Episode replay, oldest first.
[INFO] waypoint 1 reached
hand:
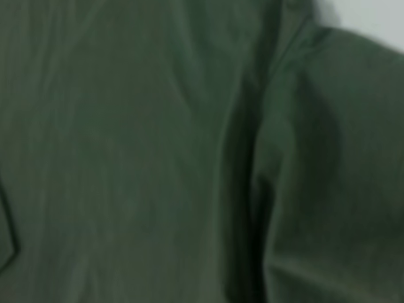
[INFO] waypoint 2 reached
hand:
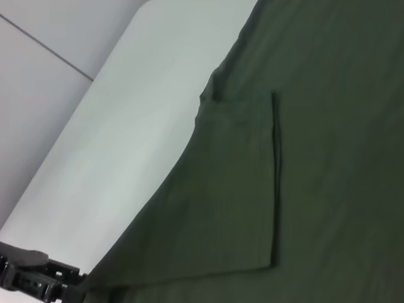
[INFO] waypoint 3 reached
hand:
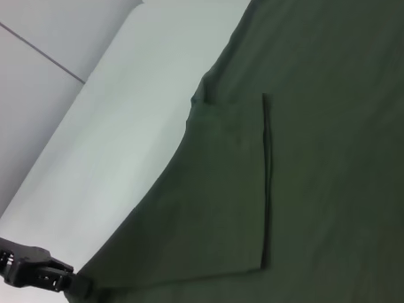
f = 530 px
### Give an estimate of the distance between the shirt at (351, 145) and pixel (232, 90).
about 7.0 inches

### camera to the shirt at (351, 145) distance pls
about 16.9 inches

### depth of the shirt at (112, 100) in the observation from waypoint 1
about 16.1 inches

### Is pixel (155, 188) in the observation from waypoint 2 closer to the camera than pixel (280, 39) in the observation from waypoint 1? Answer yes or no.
no

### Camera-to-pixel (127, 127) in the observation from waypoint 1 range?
about 15.5 inches

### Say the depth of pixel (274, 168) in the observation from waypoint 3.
about 18.7 inches

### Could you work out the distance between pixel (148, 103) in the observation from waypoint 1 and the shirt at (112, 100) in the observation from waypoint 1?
about 1.6 inches

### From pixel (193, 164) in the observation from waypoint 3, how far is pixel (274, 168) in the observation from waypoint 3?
about 4.0 inches

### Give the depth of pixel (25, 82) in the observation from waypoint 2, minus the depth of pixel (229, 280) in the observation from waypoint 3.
15.0 inches

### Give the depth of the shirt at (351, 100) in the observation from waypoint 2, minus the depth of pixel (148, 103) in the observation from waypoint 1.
3.0 inches

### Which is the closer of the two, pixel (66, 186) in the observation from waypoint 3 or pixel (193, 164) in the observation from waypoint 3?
pixel (193, 164) in the observation from waypoint 3

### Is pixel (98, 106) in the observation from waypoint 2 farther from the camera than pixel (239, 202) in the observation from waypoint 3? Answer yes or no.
yes

